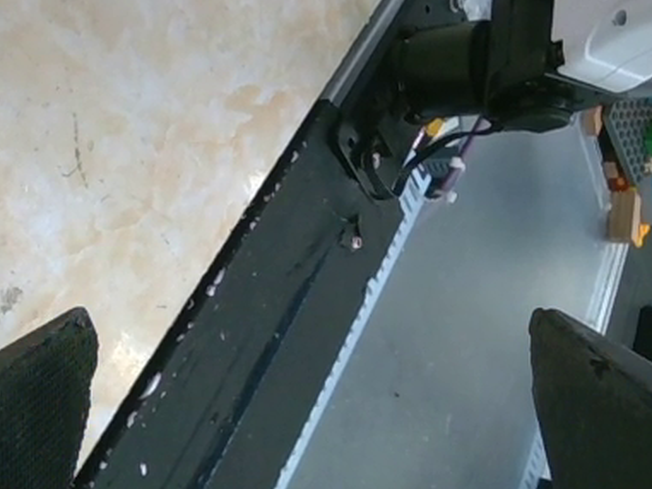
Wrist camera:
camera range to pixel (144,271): 0.35 meters
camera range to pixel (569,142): 0.81 meters
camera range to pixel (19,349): 0.12 meters
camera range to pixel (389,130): 0.49 meters
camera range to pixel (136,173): 0.34 meters
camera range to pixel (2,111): 0.29 meters
